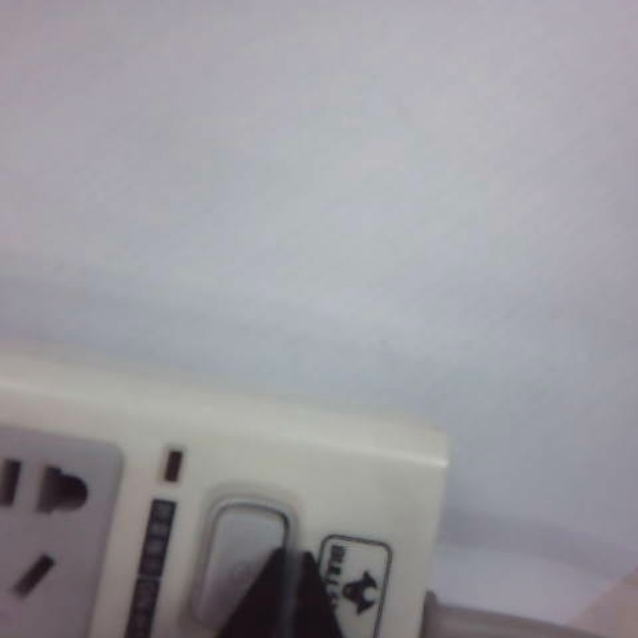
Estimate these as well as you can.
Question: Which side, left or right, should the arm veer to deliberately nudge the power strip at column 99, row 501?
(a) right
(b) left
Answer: (b) left

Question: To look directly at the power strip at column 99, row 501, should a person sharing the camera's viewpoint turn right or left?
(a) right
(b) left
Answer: (b) left

